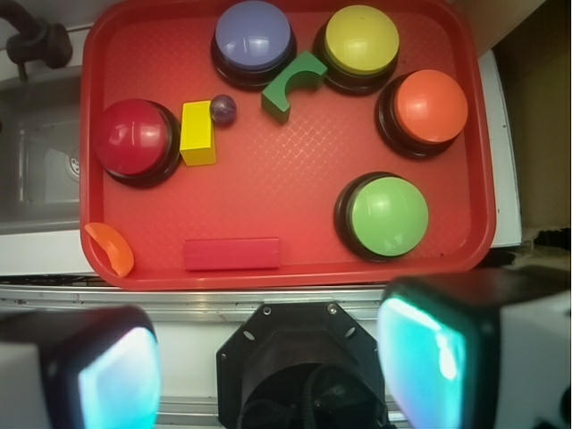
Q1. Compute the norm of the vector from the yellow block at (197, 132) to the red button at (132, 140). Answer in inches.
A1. 2.4 inches

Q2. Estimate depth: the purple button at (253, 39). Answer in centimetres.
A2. 26.5 centimetres

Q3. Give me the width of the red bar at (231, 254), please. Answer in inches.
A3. 1.1 inches

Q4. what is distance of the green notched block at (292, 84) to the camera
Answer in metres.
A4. 0.282 metres

